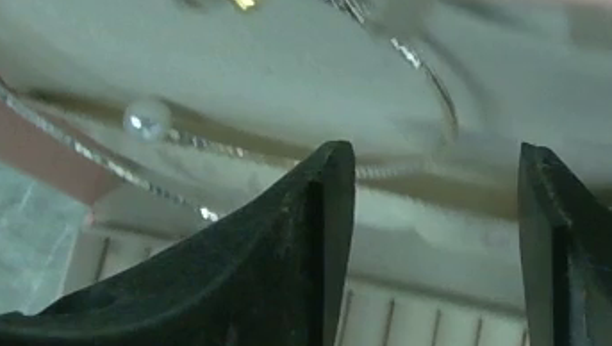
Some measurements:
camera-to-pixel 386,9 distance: 118 mm
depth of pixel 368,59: 137 mm
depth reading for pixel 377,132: 169 mm
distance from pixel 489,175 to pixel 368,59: 52 mm
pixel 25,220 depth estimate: 367 mm
